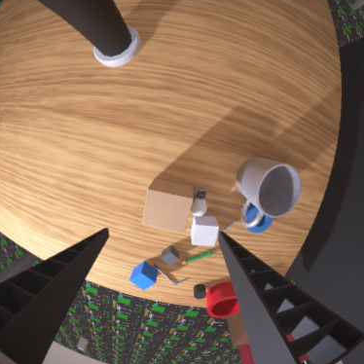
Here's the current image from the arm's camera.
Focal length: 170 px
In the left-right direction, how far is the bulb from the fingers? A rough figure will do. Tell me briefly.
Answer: That's 0.05 m right.
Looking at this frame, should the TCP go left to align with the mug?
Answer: no
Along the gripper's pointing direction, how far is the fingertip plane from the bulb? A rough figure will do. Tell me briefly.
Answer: The bulb: 0.15 m.
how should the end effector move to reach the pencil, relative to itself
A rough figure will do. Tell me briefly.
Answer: Roughly 0.06 m right, 0.14 m down and 0.16 m forward.
